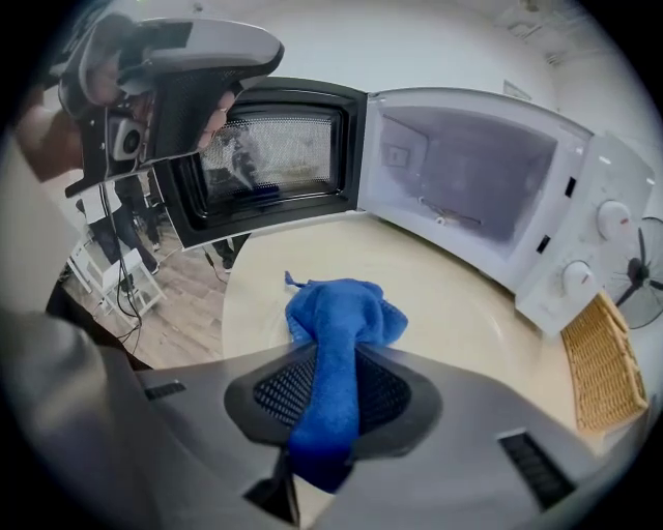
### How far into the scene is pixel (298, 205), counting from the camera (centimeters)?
27.3

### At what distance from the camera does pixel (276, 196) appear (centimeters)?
25.1

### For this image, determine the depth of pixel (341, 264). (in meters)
0.217

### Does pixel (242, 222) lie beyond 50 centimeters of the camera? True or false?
false

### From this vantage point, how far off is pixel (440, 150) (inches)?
13.1

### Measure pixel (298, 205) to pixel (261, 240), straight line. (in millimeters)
93

